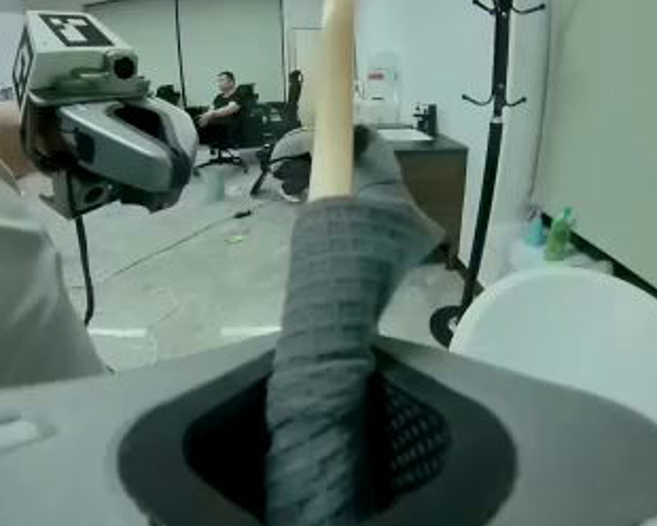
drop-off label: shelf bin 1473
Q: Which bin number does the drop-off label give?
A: Bin 1473
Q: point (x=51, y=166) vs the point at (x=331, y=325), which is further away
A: Point (x=51, y=166)
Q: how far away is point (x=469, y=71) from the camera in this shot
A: About 1.4 m
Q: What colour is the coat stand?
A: The coat stand is black.
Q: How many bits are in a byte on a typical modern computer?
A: Eight bits
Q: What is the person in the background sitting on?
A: The person is sitting on an office chair.
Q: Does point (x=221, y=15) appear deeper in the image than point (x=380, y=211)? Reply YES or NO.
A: YES
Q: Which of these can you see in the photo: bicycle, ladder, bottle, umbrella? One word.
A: Bottle
